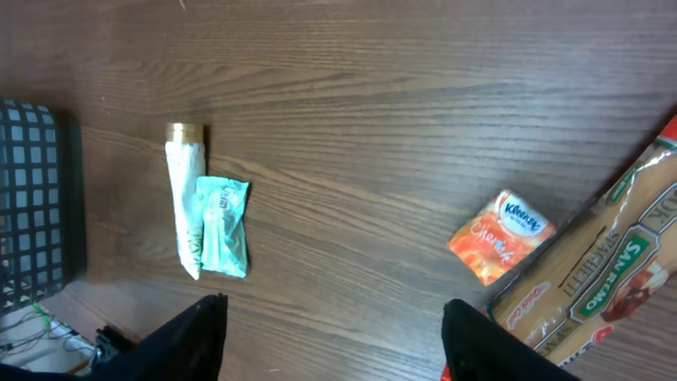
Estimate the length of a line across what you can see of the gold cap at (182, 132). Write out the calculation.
Real size ≈ 4.6 cm
Opposite edges: (166, 132), (203, 133)
Size in pixels = √((203 - 166)² + (133 - 132)²) = 37 px
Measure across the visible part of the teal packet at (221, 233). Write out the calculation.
Real size ≈ 12.3 cm
Opposite edges: (221, 272), (222, 178)
Size in pixels = √((222 - 221)² + (272 - 178)²) = 94 px
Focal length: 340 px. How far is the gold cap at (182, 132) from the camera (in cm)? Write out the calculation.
Depth = focal length × real size / size in pixels = 340 × 4.6 / 37 = 42.3 cm
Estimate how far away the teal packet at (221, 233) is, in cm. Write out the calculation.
Depth = focal length × real size / size in pixels = 340 × 12.3 / 94 = 44.5 cm
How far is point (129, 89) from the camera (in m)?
0.558
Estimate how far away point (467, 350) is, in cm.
7.9
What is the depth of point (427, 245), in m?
0.345
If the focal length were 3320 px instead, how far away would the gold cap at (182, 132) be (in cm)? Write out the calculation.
Depth = focal length × real size / size in pixels = 3320 × 4.6 / 37 = 412.8 cm
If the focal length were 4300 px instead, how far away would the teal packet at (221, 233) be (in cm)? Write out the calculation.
Depth = focal length × real size / size in pixels = 4300 × 12.3 / 94 = 562.7 cm
